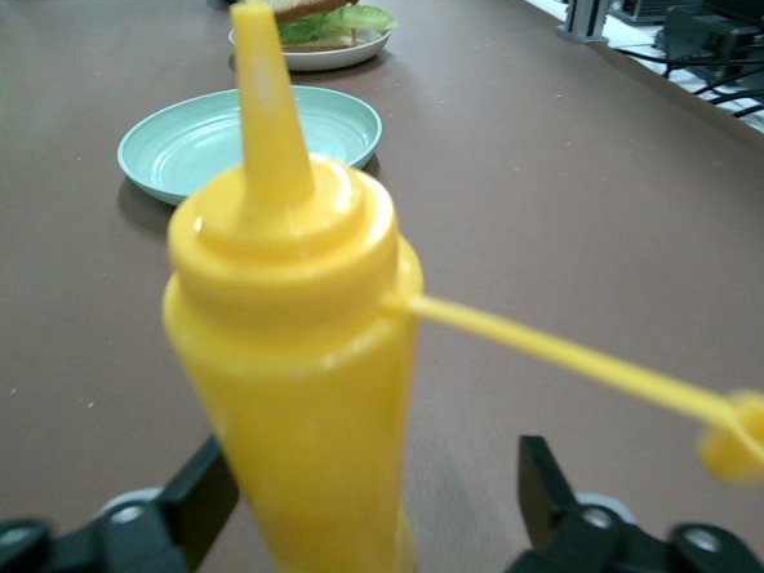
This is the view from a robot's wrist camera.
1. sideways + vertical offset from gripper axis to the bottle seen at (x=291, y=341)
(Unit: cm)
Left 0.9 centimetres, up 5.8 centimetres
2. Tell me the distance from the viewpoint to the bottle seen at (x=291, y=341). (Unit: cm)
Roughly 7.6 centimetres
